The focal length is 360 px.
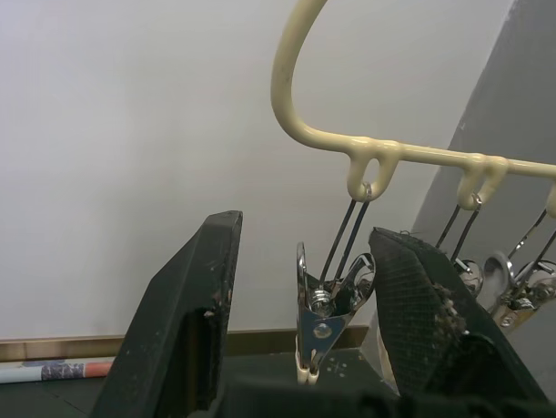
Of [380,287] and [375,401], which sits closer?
[375,401]

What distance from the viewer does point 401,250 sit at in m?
0.085

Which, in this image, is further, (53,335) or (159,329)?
(53,335)

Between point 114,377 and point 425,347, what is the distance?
0.183ft

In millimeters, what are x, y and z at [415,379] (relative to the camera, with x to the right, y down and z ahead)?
(28, 34, 70)

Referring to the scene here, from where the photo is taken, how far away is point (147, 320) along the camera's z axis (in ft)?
0.204

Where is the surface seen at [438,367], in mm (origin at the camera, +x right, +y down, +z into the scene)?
(30, 29, 65)

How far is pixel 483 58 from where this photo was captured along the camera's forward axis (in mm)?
720

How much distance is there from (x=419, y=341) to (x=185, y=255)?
0.169 feet

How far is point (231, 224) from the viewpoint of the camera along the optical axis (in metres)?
0.087

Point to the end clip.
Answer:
(321, 312)

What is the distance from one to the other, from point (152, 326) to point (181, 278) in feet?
0.035

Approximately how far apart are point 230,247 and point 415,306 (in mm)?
41

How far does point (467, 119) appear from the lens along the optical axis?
31.38 inches

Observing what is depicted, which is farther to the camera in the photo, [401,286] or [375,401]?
[401,286]

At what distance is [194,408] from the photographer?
0.223 ft

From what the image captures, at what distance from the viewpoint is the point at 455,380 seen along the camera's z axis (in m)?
0.063

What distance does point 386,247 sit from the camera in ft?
0.307
